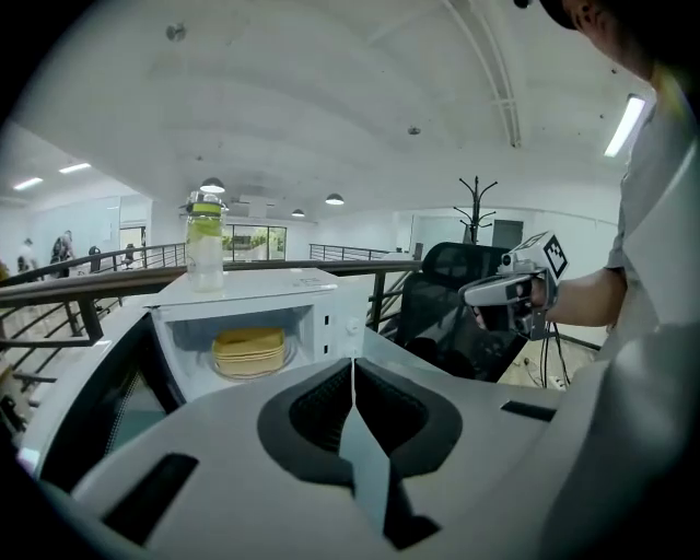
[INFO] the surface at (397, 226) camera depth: 457.2 cm
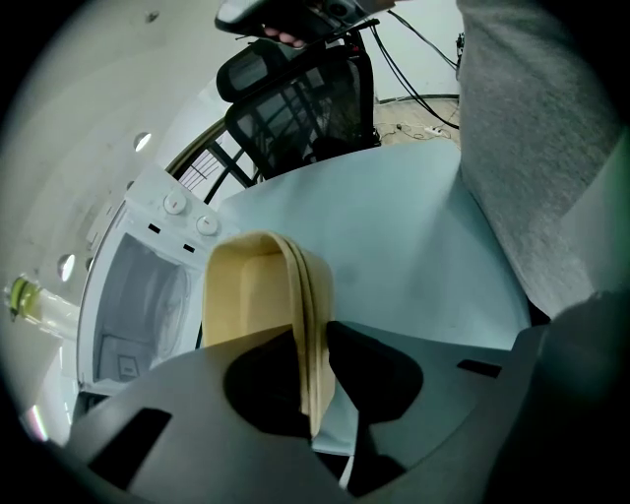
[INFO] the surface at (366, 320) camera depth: 16.4 cm
